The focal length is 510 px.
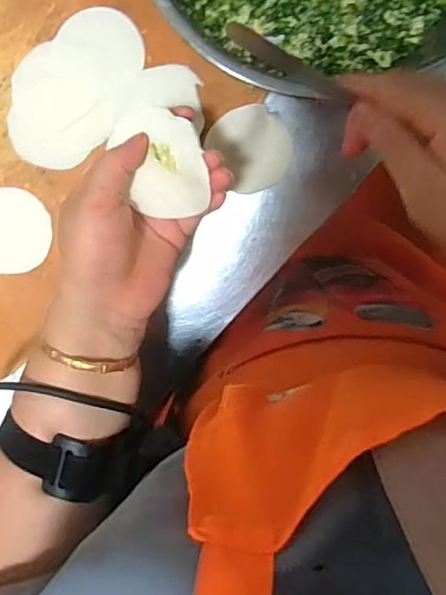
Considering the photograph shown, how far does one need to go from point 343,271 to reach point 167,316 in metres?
0.181

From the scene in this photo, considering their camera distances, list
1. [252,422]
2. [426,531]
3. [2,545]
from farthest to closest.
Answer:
[2,545] → [252,422] → [426,531]

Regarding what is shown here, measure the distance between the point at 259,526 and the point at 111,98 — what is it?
1.042ft

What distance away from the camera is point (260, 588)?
0.219 metres

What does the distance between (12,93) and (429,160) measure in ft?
1.091

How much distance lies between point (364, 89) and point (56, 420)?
26.8 centimetres

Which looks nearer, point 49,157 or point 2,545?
point 2,545

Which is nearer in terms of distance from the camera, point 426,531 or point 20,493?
point 426,531

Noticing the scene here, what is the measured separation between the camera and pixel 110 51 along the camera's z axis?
390 millimetres

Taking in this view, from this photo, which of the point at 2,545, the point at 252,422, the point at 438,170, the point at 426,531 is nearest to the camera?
the point at 426,531

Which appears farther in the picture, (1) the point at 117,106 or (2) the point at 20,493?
(1) the point at 117,106

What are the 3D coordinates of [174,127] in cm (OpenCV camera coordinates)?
(-3.0, -10.5, 30.0)

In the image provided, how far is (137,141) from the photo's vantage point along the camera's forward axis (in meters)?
0.309

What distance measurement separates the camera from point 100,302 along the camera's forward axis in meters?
0.314

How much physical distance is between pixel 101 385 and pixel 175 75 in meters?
0.244

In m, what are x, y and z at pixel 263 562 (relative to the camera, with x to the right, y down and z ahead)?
(0.013, 0.097, 0.226)

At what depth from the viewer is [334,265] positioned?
0.526 metres

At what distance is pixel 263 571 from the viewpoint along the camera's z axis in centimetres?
22.3

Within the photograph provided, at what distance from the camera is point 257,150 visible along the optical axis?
42.0cm

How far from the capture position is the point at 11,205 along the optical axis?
0.423 m

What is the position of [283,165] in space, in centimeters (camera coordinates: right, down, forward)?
(5.0, -11.3, 42.6)

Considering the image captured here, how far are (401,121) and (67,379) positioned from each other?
0.797 ft

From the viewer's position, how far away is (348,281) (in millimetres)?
504
